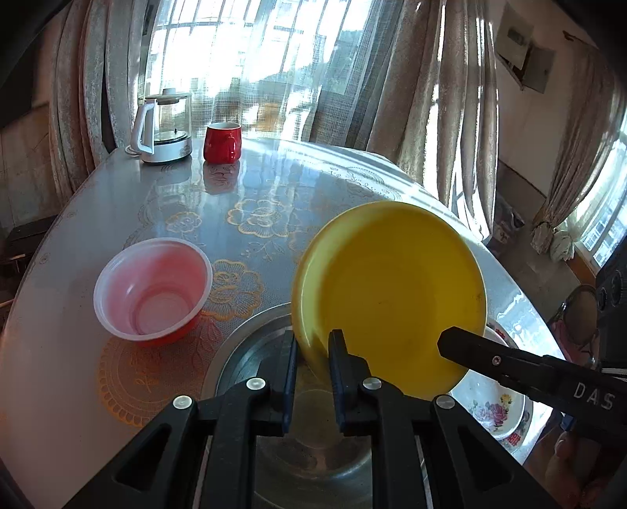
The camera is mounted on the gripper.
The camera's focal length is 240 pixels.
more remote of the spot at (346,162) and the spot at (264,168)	spot at (346,162)
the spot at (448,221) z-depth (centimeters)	54.6
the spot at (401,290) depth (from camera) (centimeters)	15.6
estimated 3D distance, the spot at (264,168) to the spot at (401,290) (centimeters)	45.4
